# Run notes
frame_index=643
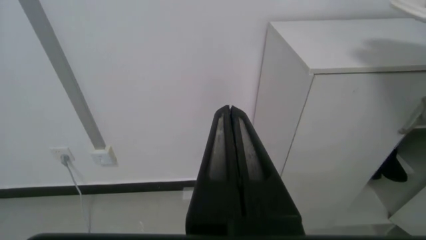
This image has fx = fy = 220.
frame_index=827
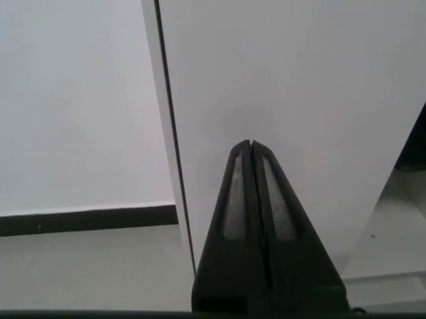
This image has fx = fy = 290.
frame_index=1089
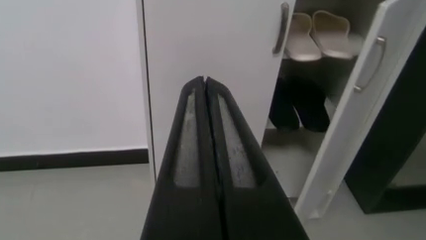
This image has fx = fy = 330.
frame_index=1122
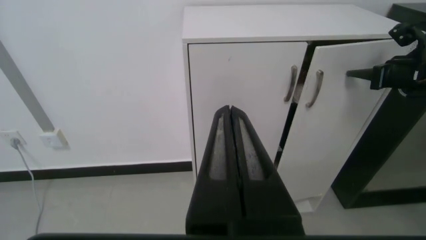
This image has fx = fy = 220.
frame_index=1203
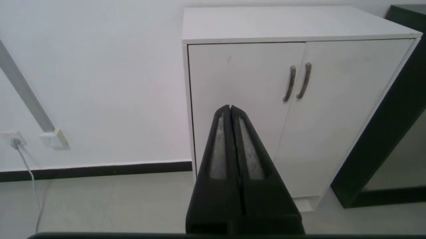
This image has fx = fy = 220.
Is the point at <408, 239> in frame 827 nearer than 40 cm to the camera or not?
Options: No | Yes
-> No
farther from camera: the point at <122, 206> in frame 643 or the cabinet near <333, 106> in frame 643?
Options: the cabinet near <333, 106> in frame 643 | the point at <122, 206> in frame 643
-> the point at <122, 206> in frame 643
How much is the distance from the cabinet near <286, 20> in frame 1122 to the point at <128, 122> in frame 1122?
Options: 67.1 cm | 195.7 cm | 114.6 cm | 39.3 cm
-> 67.1 cm
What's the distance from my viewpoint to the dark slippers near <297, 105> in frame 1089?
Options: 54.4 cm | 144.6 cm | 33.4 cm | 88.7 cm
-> 88.7 cm
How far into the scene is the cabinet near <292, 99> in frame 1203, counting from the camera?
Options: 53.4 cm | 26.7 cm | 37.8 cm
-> 53.4 cm
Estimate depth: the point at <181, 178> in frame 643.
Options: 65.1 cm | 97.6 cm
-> 97.6 cm
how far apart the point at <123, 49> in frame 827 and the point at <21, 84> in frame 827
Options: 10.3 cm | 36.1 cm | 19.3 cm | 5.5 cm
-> 19.3 cm
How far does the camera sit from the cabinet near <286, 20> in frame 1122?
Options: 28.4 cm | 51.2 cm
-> 51.2 cm
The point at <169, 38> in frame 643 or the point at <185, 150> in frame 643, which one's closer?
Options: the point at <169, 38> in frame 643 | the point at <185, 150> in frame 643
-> the point at <169, 38> in frame 643
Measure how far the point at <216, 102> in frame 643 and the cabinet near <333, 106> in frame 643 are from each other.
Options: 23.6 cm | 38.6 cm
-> 38.6 cm
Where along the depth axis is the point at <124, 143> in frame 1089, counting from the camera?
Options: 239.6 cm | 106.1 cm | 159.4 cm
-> 106.1 cm
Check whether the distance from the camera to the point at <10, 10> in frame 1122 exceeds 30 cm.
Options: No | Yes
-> Yes
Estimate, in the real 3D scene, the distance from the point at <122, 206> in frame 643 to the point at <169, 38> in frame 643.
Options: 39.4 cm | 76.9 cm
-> 76.9 cm
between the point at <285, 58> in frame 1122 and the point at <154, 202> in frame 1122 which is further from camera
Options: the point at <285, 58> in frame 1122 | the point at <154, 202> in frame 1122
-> the point at <154, 202> in frame 1122
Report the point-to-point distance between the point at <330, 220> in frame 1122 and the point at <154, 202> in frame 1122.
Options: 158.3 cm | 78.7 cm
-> 78.7 cm
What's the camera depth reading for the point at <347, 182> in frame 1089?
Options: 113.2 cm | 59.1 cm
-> 113.2 cm
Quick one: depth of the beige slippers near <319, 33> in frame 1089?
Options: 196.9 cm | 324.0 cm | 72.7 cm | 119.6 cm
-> 72.7 cm
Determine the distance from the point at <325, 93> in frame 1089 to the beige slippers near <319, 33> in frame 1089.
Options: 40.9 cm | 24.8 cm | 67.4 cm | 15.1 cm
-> 24.8 cm
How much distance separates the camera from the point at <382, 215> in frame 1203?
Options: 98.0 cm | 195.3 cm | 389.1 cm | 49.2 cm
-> 98.0 cm
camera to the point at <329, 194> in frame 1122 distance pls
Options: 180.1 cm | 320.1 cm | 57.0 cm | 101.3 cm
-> 101.3 cm
